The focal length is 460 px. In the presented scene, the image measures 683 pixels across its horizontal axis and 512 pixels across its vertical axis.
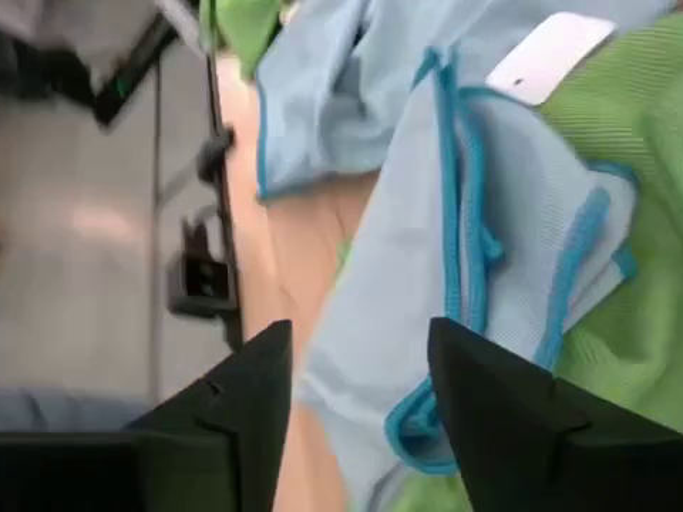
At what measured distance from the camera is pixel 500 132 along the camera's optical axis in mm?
189

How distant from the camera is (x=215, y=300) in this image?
0.345 metres

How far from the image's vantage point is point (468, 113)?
19.7 centimetres

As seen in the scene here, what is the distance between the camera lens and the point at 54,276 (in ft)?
10.999

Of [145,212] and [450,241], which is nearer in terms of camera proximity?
[450,241]

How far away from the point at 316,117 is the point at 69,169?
4.262 m

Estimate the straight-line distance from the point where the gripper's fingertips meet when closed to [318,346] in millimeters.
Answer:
131

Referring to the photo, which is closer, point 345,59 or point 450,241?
point 450,241

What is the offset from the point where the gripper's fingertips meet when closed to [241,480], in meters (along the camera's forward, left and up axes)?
(-0.048, 0.018, -0.011)

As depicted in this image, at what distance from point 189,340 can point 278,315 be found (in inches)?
67.93

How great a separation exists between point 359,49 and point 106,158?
11.531ft

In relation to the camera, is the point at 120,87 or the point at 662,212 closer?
the point at 662,212

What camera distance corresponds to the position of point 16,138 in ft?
15.564

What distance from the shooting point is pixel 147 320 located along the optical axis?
2.234 m

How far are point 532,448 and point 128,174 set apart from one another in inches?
127.64

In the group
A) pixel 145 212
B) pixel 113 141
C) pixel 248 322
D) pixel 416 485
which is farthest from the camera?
pixel 113 141

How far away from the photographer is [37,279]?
359.0cm

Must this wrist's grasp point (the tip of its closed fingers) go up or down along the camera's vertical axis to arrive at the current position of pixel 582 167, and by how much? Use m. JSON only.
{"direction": "up", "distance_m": 0.051}

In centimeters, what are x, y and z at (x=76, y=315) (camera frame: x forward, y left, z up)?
(288.8, 173.6, -38.6)

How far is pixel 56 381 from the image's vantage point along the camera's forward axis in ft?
9.310

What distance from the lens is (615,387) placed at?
6.69 inches

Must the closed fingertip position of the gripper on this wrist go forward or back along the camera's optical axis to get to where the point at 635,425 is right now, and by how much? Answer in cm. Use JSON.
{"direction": "back", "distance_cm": 4.8}

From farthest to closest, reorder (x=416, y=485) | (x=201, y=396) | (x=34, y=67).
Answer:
1. (x=34, y=67)
2. (x=416, y=485)
3. (x=201, y=396)

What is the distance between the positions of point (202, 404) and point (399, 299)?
15.4 cm

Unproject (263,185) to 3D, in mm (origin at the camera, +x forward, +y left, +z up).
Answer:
(349, 60, 54)

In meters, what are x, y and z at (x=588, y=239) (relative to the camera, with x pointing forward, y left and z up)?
(0.160, -0.083, 0.005)

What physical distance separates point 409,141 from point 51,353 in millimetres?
3491
